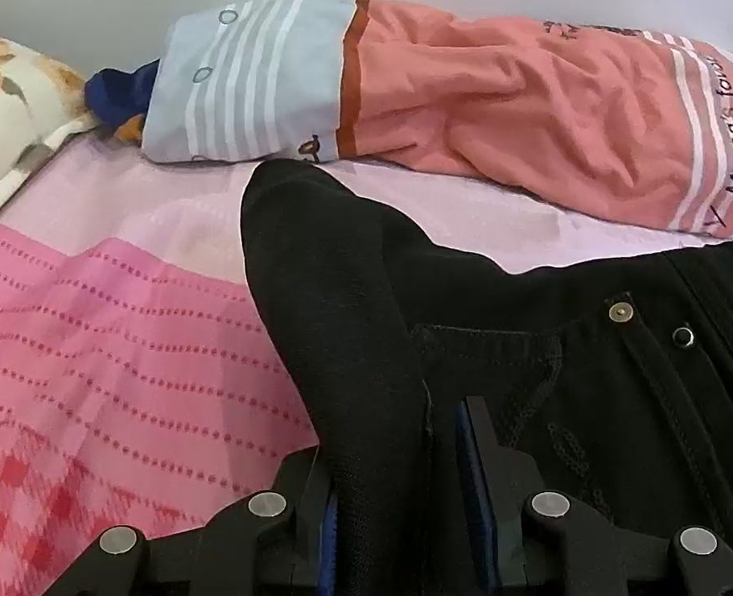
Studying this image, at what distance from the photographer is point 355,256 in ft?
0.490

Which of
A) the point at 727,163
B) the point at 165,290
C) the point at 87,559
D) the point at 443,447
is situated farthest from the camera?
the point at 727,163

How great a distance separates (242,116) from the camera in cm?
31.9

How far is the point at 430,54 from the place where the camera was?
327 mm

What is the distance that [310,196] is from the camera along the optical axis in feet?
0.534

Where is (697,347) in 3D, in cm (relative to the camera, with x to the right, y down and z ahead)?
(11.6, 1.9, 14.7)

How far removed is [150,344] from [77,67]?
1.420ft

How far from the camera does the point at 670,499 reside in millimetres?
123

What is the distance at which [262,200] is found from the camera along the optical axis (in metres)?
0.166

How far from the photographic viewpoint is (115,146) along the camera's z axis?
1.138 ft

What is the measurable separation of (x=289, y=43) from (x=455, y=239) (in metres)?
0.190

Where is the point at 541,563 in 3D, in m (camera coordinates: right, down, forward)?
(0.028, 0.044, 0.069)

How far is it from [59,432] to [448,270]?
0.615 feet

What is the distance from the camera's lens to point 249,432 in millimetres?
216

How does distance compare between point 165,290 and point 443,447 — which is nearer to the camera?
point 443,447

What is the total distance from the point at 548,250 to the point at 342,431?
24.9 cm

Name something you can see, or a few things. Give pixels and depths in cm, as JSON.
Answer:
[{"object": "pink bed", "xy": [65, 346], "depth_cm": 22.7}]
